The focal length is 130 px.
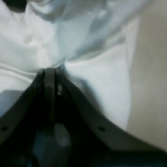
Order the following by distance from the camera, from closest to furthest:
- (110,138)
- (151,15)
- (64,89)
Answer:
(110,138) < (64,89) < (151,15)

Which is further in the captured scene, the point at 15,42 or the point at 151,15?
the point at 151,15

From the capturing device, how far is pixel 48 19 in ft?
0.370

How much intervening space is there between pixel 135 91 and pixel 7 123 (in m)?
0.127

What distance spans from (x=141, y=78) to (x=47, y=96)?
10.2 centimetres

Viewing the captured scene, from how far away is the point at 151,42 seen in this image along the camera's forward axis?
14.4cm

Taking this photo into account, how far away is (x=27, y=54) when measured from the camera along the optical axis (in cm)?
10.7

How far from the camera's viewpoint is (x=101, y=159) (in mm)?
38

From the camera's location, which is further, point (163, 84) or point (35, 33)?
point (163, 84)

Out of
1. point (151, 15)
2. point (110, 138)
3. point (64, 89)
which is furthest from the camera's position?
point (151, 15)

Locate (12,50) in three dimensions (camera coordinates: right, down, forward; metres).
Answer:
(-0.063, -0.029, 0.103)

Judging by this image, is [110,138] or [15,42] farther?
[15,42]

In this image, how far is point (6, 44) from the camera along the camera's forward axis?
3.96 inches

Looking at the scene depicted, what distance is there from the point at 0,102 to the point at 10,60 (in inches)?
1.54

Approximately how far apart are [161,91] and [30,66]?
0.138 metres

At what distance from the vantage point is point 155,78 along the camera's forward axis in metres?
0.149

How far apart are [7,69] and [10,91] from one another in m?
0.021

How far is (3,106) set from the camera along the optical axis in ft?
0.340

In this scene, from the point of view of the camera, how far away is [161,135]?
0.512 ft

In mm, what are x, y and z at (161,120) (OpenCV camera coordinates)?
(83, 40, 155)

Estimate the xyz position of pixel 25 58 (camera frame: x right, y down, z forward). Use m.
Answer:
(-0.052, -0.022, 0.108)

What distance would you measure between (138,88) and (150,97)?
0.67 inches

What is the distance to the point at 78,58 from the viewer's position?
12.2 centimetres
